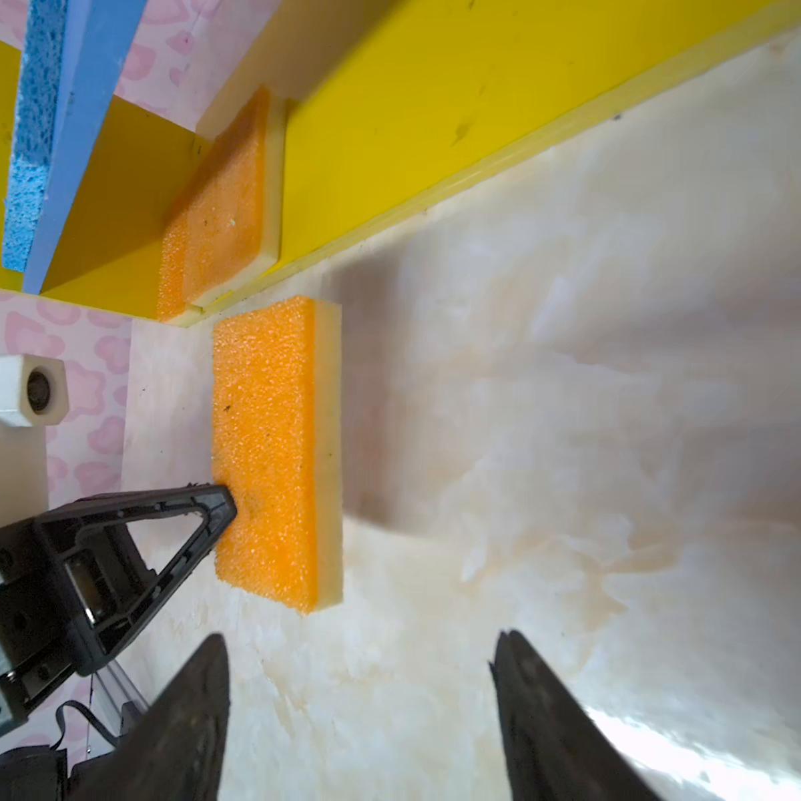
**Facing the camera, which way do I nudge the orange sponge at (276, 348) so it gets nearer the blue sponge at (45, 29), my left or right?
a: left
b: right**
b: right

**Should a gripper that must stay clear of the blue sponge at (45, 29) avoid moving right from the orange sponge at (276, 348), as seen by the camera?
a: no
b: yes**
a: no

